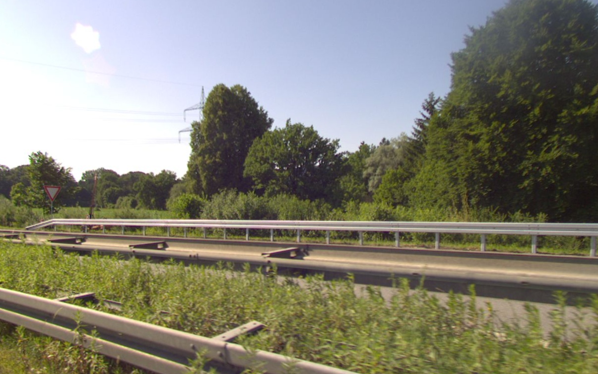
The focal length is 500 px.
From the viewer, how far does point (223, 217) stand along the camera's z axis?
79.0 ft

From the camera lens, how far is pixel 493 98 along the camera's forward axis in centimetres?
3871

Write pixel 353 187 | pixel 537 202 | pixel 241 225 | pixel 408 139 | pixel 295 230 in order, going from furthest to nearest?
pixel 353 187 > pixel 408 139 > pixel 537 202 > pixel 241 225 > pixel 295 230

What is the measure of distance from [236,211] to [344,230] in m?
7.24

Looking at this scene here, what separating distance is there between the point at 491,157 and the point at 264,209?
72.8 ft

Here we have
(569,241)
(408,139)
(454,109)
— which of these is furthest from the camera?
(408,139)

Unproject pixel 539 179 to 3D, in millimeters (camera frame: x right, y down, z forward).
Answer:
(16821, -452, 36343)

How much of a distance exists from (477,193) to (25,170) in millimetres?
37624

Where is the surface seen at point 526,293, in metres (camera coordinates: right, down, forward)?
(1.50, 0.69, 3.37)

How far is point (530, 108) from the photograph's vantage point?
1703 inches

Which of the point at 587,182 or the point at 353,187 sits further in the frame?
the point at 353,187

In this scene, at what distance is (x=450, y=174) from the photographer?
1660 inches

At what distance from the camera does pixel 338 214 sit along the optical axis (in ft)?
67.4

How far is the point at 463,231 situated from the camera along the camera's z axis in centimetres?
1472

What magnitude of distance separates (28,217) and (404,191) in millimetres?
38407

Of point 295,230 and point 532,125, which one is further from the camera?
point 532,125

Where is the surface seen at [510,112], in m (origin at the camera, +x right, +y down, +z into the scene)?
(16.09, -5.53, 39.57)

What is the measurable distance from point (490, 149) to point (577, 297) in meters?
37.4

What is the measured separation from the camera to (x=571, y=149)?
3552cm

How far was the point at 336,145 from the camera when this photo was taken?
80.4 metres

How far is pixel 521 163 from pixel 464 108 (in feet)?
19.1

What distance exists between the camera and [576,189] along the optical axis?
1500 inches
